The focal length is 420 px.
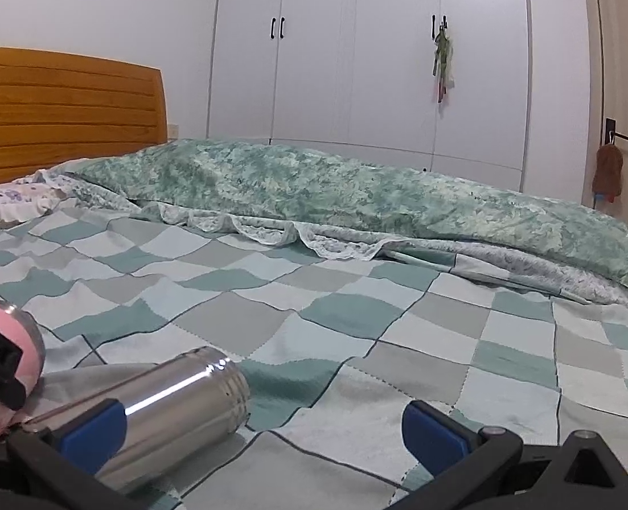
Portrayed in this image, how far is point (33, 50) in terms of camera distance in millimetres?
1213

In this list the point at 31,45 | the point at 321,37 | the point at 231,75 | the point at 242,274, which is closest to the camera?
the point at 242,274

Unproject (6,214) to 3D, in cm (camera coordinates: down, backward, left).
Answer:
(-12.2, -84.0, 74.5)

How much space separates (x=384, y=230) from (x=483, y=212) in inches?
7.99

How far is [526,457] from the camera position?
7.9 cm

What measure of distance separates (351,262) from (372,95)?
1488mm

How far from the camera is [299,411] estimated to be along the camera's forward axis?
29.8 centimetres

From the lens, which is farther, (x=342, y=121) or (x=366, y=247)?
(x=342, y=121)

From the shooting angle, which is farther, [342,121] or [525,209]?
[342,121]

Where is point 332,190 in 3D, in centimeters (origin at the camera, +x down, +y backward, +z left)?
(-14.8, -96.3, -4.3)

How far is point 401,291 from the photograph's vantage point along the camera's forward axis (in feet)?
1.94

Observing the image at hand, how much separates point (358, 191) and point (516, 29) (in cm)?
144.1

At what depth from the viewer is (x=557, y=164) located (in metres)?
1.67

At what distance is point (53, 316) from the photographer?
0.41 metres

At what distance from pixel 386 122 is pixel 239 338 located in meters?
1.77

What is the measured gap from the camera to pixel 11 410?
0.681 feet

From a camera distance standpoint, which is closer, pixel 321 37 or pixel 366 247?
pixel 366 247

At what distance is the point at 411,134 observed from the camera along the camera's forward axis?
192.4 centimetres

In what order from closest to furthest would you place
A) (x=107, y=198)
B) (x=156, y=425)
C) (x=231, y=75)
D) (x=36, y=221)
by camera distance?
(x=156, y=425) < (x=36, y=221) < (x=107, y=198) < (x=231, y=75)

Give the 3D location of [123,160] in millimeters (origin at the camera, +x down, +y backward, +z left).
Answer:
(-303, -1190, 573)

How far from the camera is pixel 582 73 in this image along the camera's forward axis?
60.32 inches

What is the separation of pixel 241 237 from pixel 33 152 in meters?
1.06

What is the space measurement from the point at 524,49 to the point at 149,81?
1.77 m
